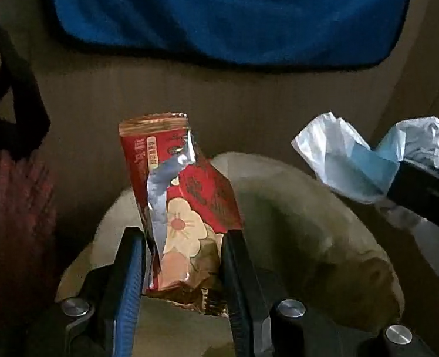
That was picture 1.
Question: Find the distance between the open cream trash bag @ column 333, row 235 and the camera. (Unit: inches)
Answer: 12.0

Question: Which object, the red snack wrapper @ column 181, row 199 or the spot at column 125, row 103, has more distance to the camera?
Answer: spot at column 125, row 103

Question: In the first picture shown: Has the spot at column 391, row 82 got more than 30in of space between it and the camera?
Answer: No

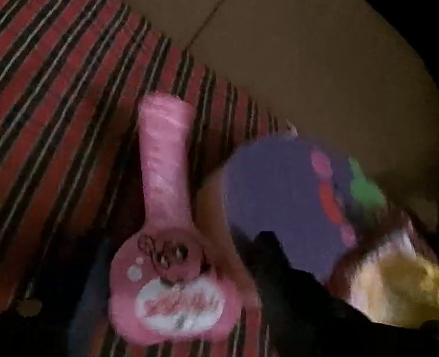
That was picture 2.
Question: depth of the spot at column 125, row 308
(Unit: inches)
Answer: 3.9

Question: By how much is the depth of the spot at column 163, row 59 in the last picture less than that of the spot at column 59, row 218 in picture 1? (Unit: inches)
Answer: 6.2

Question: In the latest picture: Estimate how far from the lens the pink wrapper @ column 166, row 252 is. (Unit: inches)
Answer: 4.4

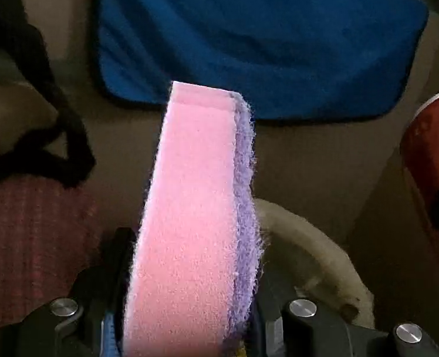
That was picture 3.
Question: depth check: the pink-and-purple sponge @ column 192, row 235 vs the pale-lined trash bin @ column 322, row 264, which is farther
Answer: pale-lined trash bin

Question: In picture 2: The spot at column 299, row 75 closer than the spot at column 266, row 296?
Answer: No

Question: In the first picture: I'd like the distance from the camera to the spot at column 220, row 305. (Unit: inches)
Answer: 4.5

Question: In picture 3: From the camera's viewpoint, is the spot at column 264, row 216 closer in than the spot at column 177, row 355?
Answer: No

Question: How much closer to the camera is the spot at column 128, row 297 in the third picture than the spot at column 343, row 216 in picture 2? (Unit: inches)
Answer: 3.5

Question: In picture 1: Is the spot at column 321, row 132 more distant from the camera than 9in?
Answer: No

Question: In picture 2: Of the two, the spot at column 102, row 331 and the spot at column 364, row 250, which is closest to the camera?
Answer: spot at column 102, row 331

